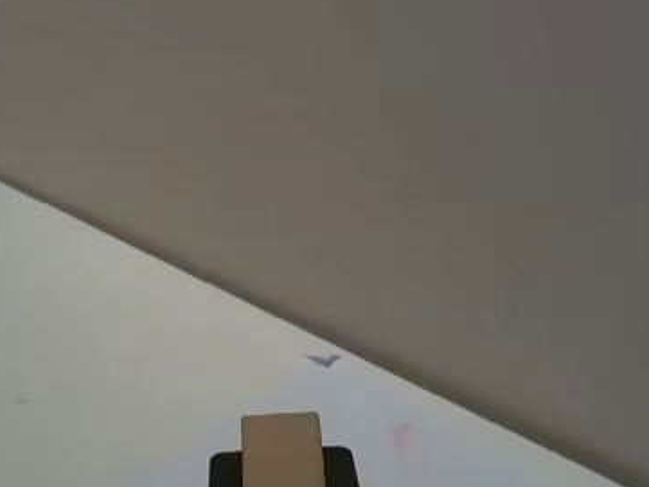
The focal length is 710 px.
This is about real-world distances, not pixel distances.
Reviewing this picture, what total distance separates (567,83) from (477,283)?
111 millimetres

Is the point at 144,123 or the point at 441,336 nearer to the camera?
the point at 441,336

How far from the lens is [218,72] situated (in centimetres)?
40.7

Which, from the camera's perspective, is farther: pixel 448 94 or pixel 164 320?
pixel 164 320

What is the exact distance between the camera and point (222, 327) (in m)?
0.412

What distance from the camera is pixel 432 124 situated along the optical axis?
35.4 centimetres

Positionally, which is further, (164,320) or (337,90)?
(164,320)

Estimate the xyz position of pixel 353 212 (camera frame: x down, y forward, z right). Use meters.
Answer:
(-0.017, 0.404, 0.015)

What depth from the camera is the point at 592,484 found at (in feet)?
1.078

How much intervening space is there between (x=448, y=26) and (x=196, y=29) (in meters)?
0.150

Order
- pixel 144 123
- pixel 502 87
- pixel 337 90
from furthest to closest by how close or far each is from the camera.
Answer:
pixel 144 123
pixel 337 90
pixel 502 87

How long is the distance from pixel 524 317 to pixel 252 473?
0.249 metres

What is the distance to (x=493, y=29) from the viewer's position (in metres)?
0.317

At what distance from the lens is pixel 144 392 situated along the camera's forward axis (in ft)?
1.204

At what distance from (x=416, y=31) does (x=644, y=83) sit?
99 mm

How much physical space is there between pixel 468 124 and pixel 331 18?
84mm

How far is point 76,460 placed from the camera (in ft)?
1.085

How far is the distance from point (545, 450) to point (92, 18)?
0.367 meters

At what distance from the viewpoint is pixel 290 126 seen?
398 millimetres

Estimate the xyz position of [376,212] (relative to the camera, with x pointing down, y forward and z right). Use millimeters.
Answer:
(-16, 395, 28)

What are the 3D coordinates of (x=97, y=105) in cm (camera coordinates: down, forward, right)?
(-9.5, 48.0, -15.6)

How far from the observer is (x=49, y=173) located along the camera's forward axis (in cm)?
54.5

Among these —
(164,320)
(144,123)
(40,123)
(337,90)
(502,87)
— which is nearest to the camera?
(502,87)
